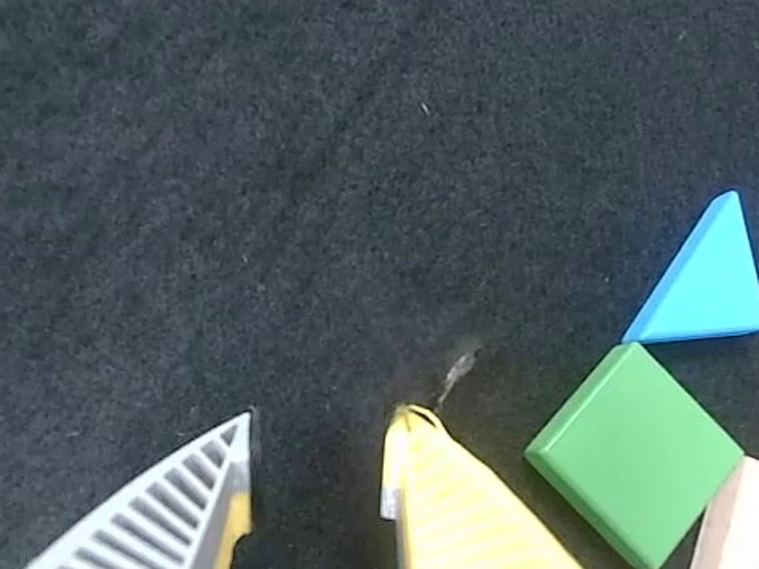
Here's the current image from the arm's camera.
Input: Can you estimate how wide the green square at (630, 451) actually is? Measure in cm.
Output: approx. 3.5 centimeters
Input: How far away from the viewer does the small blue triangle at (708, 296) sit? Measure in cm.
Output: approx. 16.2 centimeters
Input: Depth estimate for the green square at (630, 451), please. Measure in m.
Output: approx. 0.151 meters
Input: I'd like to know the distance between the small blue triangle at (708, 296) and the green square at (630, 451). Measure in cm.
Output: approx. 4.1 centimeters
